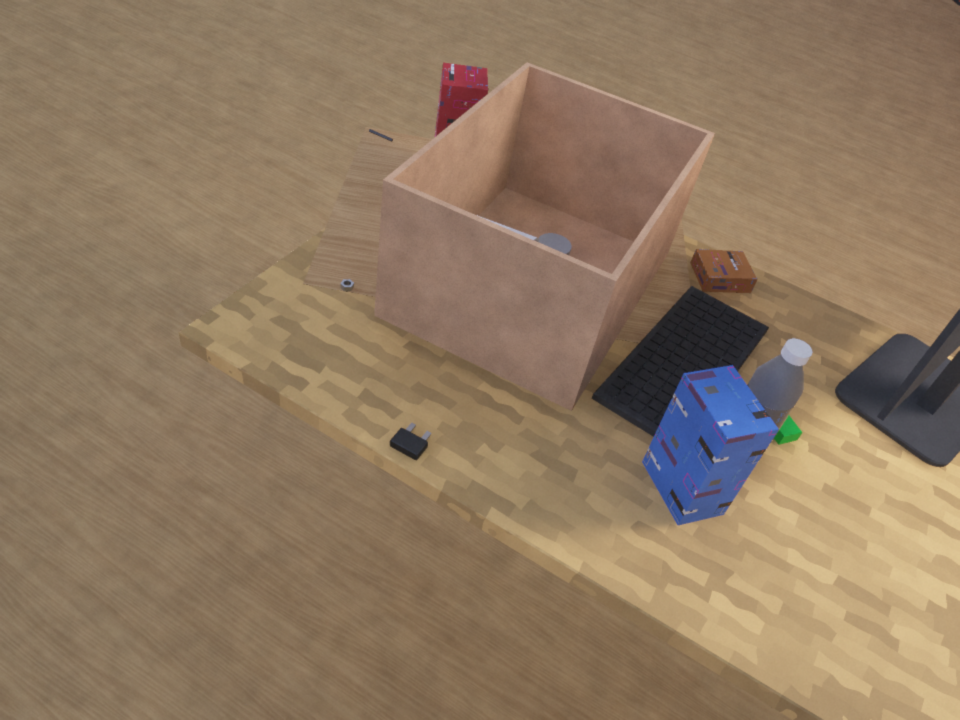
What's the depth to the box at (723, 271)? A rough figure will do. -> ~1244 mm
Compare the depth of the spot at (780, 446) and the spot at (9, 50). Which is farther? -> the spot at (9, 50)
From the camera, how far is the keyboard at (676, 352)? A rough figure will do. -> ~1119 mm
Tell me whether the spot at (304, 149) is closer to the camera than the spot at (657, 471). Reply YES or NO. -> NO
Is the charger at (410, 442) less than 700 mm away from where the picture was taken? Reply YES or NO. -> NO
Please compute the straight-line distance between the spot at (780, 446) and the box at (723, 271). A rough figure will do. -> ~317 mm
